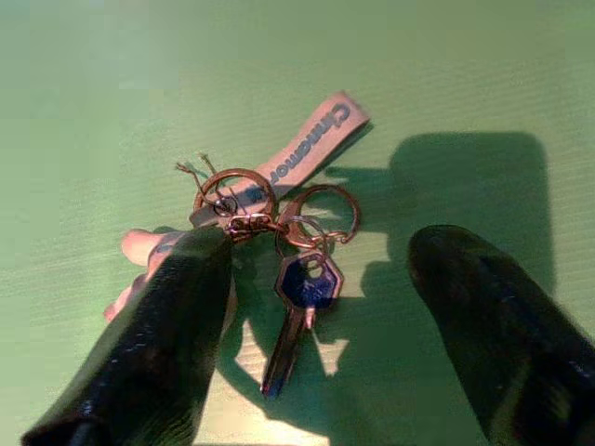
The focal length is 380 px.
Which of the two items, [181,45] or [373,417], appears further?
[181,45]

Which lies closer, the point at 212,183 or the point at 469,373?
the point at 469,373

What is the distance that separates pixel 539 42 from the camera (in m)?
0.119

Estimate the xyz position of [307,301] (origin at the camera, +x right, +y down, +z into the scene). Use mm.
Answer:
(3, 24, 111)

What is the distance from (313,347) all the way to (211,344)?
4.4cm

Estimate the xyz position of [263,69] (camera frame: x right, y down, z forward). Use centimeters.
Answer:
(-1.2, -5.3, 13.1)

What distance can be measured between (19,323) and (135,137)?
0.074 metres

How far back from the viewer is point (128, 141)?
133 mm

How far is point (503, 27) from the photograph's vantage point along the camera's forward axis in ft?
0.396

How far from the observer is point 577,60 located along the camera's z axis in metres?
0.116

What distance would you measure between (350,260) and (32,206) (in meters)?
0.114

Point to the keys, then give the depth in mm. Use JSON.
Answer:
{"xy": [280, 242], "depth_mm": 121}

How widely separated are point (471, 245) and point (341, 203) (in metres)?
0.048

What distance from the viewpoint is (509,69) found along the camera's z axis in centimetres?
12.0

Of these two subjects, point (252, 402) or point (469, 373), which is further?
point (252, 402)

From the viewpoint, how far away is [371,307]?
0.371 feet

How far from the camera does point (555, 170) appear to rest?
11.4cm

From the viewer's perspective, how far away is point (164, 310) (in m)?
0.065
